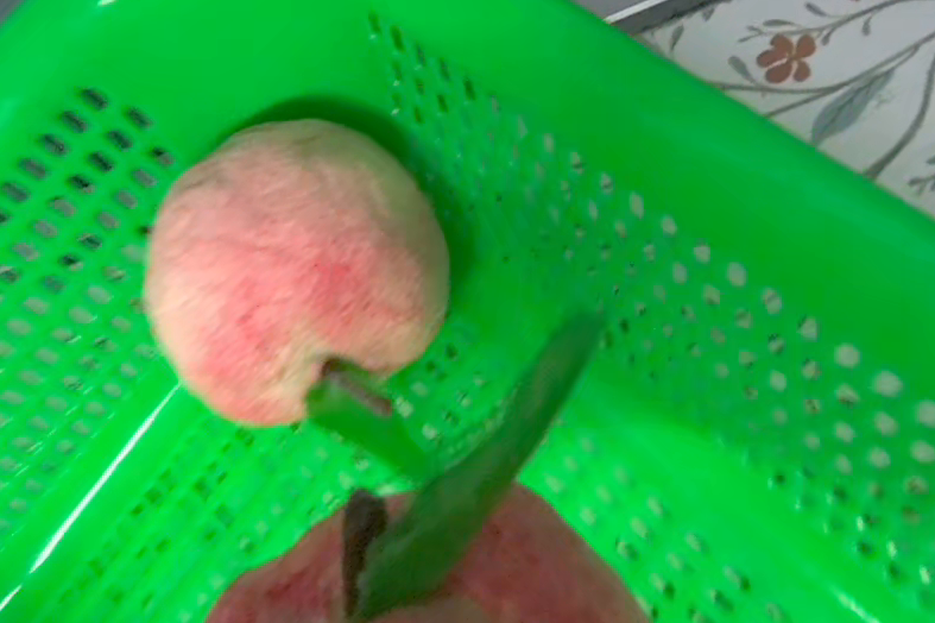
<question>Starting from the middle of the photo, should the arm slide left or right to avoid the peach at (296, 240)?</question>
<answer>right</answer>
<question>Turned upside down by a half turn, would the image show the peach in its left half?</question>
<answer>no</answer>
